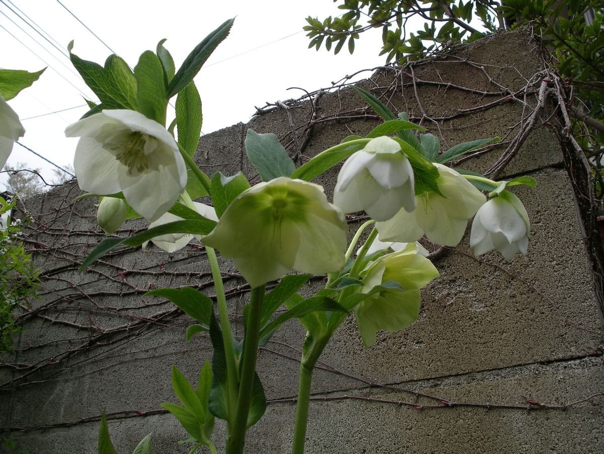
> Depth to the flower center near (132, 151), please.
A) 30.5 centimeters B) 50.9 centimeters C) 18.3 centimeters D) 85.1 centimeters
A)
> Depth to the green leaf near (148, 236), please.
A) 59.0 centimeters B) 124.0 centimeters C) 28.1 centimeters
C)
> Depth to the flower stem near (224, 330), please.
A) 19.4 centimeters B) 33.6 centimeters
B)
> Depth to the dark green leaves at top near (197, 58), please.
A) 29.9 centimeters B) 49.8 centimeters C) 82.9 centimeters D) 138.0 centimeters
A)
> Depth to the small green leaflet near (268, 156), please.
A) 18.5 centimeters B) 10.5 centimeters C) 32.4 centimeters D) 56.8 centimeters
C)
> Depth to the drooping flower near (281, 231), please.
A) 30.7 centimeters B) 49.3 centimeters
A)
